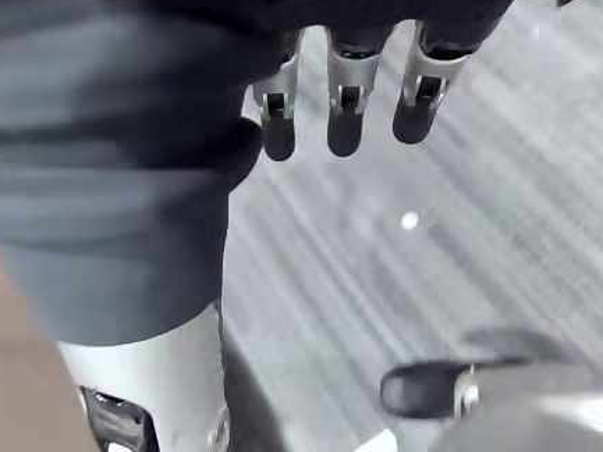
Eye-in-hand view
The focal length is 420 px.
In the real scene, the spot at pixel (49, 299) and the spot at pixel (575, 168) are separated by 0.668 m, point to point.
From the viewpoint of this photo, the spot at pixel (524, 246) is 0.574 m away.
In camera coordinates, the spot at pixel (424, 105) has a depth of 0.145 m.
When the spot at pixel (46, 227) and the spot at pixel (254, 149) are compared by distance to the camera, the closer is the spot at pixel (46, 227).
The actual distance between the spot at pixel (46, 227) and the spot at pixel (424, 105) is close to 0.123 m.
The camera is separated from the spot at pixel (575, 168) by 0.590 m.
